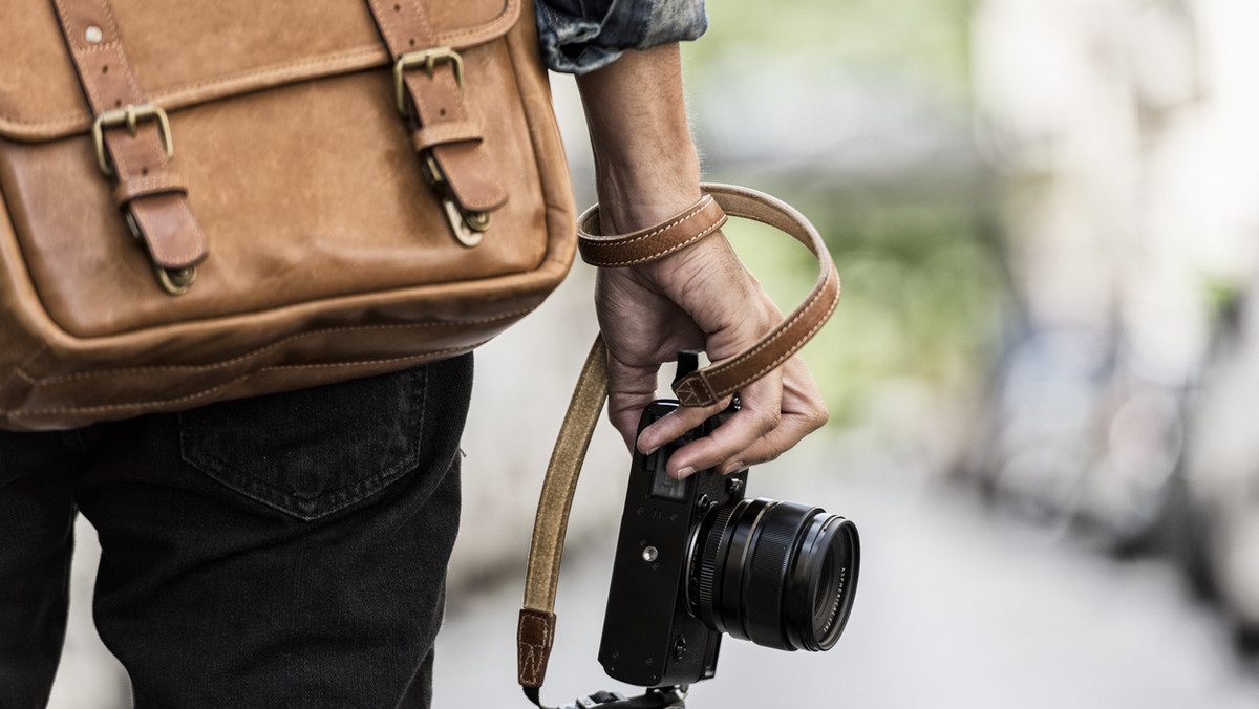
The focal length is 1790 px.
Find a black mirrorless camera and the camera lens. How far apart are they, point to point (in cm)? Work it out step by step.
Black mirrorless camera: at (718, 570), depth ≈ 85.3 cm
Camera lens: at (775, 573), depth ≈ 83.9 cm
Gap across the image ≈ 2.6 cm
Depth gap = 85.3 - 83.9 = 1.4 cm
Total distance = √(gap across the image² + depth gap²) = √(2.6² + 1.4²) = 3.0 cm
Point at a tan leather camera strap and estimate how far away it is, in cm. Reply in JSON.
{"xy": [694, 384], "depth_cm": 78.0}
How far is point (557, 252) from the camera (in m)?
0.702
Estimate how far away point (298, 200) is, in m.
0.654
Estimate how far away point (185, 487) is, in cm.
68.9
